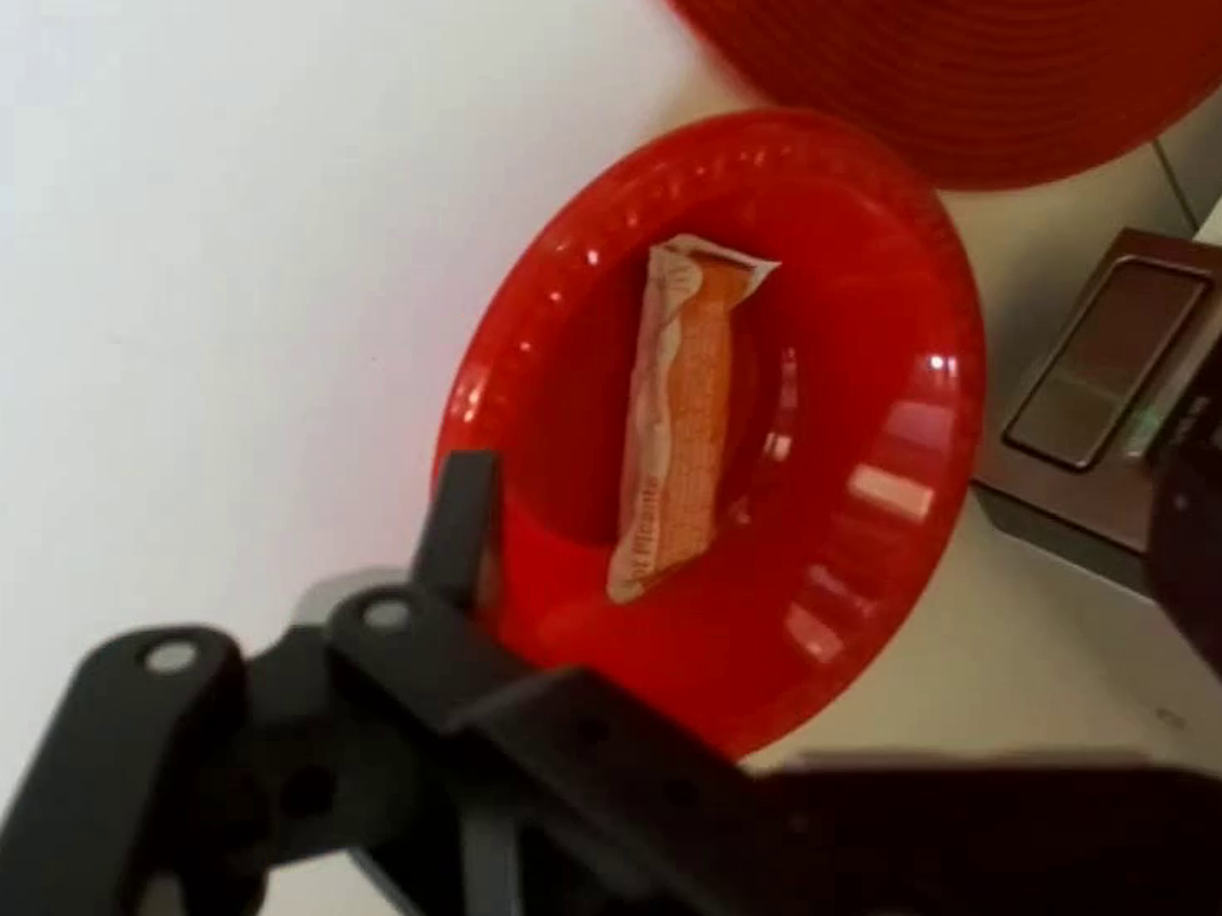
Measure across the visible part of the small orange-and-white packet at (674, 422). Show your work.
True size ≈ 8.8 cm
Edge pixels: (635, 599), (715, 245)
Size in pixels = √((715 − 635)² + (599 − 245)²) = 363 px
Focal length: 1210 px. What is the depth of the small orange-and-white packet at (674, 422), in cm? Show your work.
Depth = focal length × true size ÷ size in pixels = 1210 × 8.8 ÷ 363 = 29.3 cm
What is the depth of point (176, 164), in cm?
22.2
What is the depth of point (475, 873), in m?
0.099
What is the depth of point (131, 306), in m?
0.224
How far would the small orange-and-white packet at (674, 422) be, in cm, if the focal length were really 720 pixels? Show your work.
Depth = focal length × true size ÷ size in pixels = 720 × 8.8 ÷ 363 = 17.5 cm
